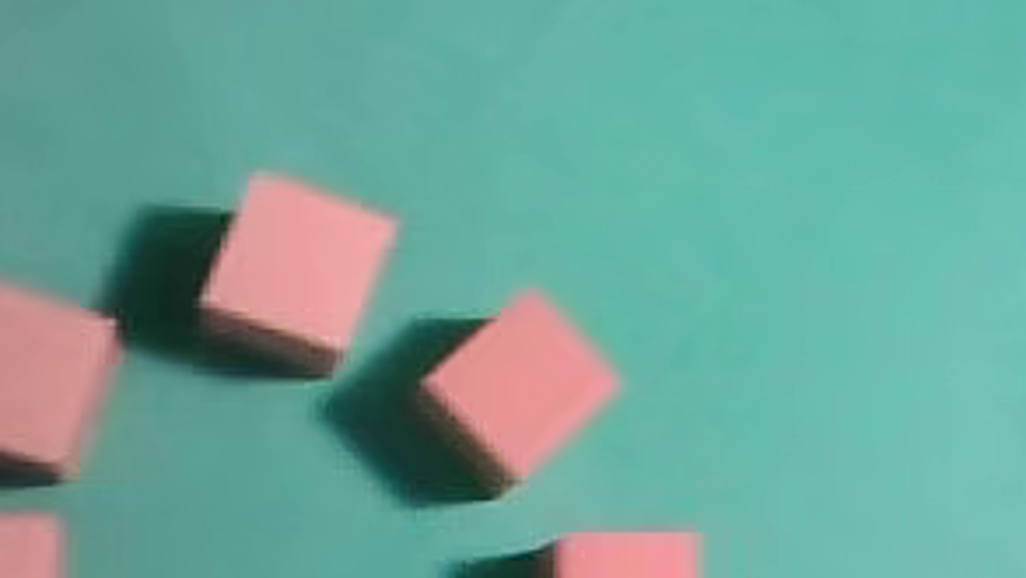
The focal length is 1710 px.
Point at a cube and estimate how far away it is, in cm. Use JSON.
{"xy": [306, 253], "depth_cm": 36.0}
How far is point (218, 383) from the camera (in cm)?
37.9
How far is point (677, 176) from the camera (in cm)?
42.2
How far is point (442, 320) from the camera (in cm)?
39.6
